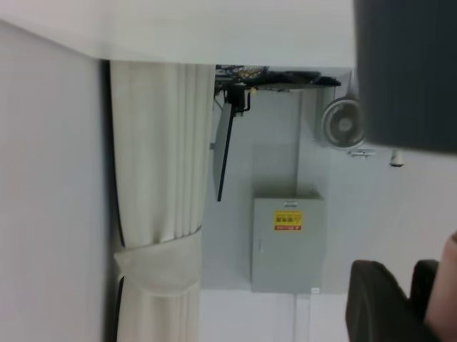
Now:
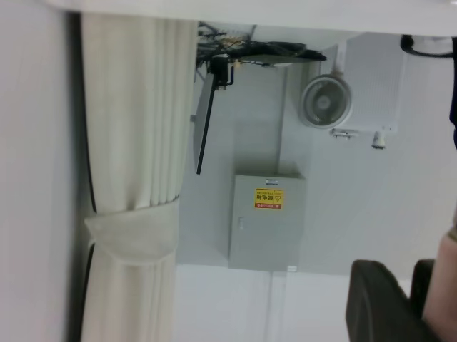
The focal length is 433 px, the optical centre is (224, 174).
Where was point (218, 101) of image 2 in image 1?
[236, 127]
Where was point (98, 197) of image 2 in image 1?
[126, 231]
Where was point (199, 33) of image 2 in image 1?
[218, 67]
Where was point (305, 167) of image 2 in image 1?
[324, 188]
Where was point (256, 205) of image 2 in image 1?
[276, 227]
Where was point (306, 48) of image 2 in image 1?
[321, 75]
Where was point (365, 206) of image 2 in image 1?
[387, 226]
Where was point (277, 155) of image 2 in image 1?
[295, 177]
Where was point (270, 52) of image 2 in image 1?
[285, 80]
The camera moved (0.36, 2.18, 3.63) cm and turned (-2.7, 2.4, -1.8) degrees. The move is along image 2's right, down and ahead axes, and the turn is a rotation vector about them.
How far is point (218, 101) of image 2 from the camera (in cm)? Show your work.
Match in image 1: (236, 127)
Lens distortion: small
With the camera's turn undone = (236, 127) rotated by (2.7, -2.4, 1.8) degrees = (220, 106)
Disparity in y = 106 - 101 = 5 px, too small to triangulate
Depth by eye ≈ 298.2 cm
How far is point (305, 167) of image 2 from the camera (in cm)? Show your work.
Match in image 1: (324, 188)
Lens distortion: small
With the camera's turn undone = (324, 188) rotated by (2.7, -2.4, 1.8) degrees = (305, 170)
Disparity in y = 170 - 167 = 3 px, too small to triangulate
Depth by eye ≈ 308.7 cm
